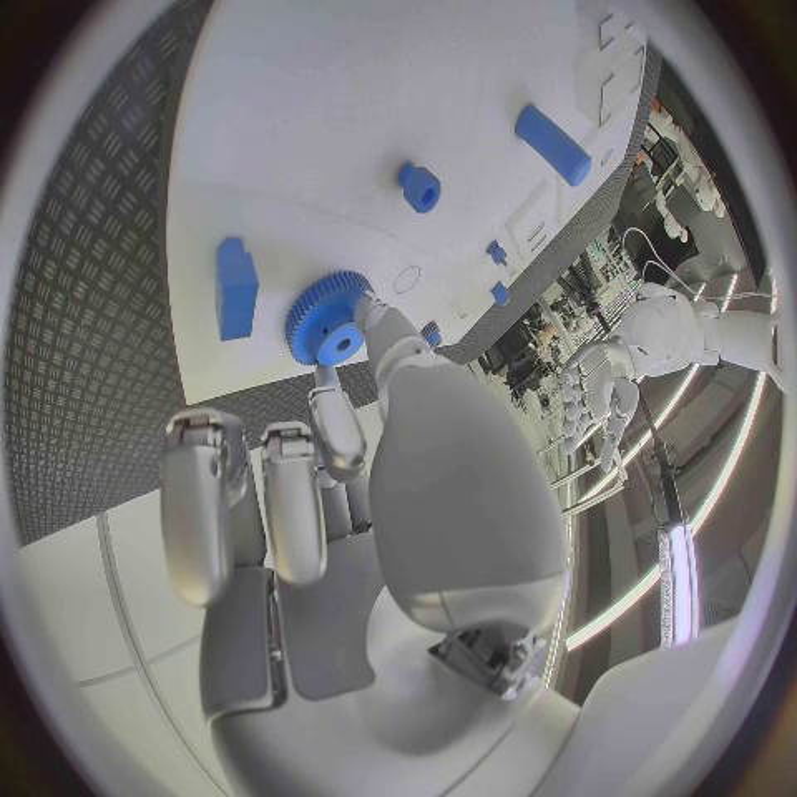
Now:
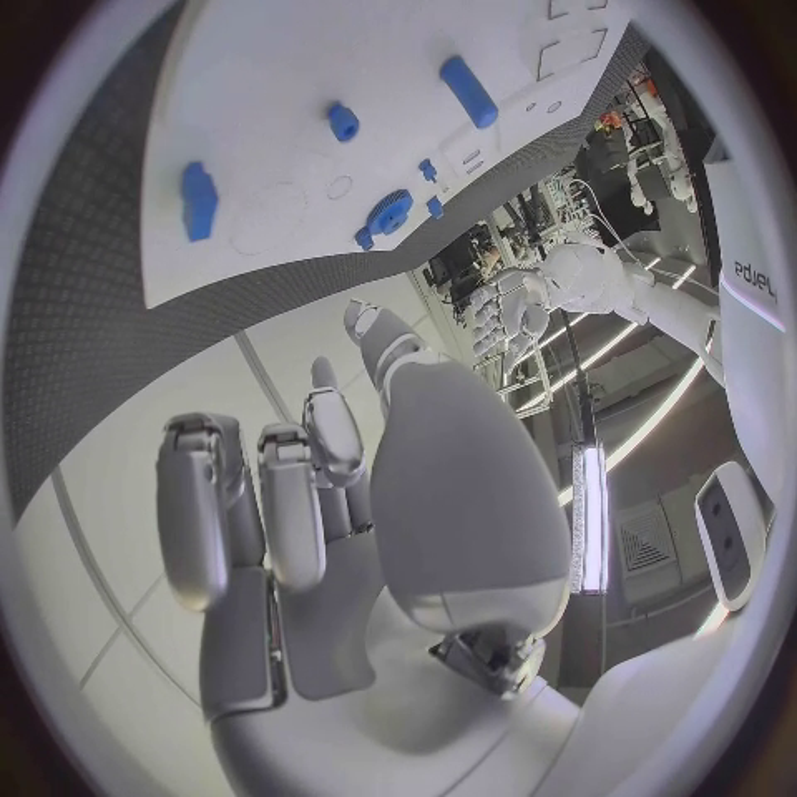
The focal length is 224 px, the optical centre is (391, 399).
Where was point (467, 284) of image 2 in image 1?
[524, 367]
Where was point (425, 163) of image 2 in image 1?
[493, 245]
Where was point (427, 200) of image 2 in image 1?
[492, 286]
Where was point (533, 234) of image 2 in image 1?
[590, 302]
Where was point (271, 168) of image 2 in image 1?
[326, 251]
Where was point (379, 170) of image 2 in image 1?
[448, 255]
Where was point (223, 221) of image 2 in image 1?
[270, 316]
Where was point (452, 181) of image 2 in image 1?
[517, 262]
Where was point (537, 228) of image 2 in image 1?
[592, 295]
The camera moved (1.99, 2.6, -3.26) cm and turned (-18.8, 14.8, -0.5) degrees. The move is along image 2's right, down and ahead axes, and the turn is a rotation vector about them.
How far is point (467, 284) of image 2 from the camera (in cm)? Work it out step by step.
Same point in image 1: (524, 367)
Lens distortion: too large to triangulate
Estimated depth: about 182.0 cm
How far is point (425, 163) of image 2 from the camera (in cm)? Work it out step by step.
Same point in image 1: (493, 245)
Lens distortion: too large to triangulate
Estimated depth: about 18.6 cm
